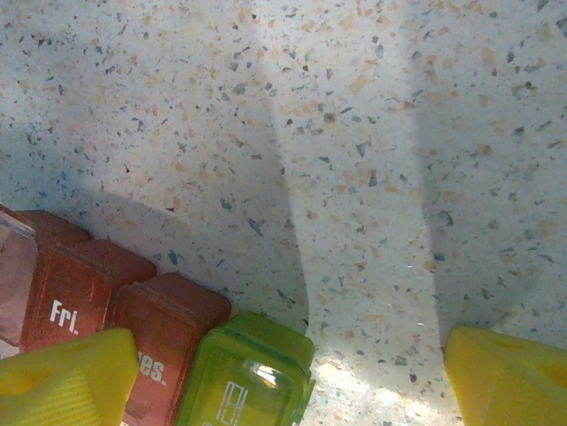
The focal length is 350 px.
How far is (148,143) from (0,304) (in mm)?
71

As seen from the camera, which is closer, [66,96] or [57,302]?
[57,302]

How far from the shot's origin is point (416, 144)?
92 mm

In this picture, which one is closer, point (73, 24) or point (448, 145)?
point (448, 145)

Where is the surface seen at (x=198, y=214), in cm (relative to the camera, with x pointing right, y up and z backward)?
(-2.8, 0.1, -11.2)

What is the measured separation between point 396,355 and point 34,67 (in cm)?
15.7

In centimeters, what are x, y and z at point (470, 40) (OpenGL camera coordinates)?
(4.7, 4.4, -8.7)

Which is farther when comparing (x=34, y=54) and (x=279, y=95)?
(x=34, y=54)

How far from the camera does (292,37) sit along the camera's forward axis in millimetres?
99

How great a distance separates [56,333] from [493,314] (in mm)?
124

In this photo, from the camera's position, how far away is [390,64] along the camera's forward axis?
92 millimetres

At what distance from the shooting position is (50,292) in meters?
0.102

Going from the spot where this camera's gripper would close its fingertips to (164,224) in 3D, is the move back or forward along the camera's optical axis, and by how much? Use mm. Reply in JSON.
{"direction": "forward", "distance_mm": 22}

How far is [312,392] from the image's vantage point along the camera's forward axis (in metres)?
0.105

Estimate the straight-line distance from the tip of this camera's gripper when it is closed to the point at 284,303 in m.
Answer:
0.015

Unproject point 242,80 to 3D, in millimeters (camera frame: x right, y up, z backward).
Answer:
(-13, 41, -104)

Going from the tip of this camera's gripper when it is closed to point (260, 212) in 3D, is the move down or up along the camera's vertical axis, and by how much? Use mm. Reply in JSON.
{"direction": "up", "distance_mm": 36}

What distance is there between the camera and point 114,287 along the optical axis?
97 millimetres

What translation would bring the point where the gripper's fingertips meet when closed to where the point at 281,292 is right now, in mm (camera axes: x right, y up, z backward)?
(-2, 11, -13)

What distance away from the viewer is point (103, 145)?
120 mm

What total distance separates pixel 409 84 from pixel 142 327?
9.7 centimetres

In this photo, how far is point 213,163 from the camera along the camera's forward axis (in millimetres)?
109

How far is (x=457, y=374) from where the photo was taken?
0.088 m

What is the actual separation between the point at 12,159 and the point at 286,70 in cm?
11.1

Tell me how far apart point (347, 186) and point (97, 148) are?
0.087 metres
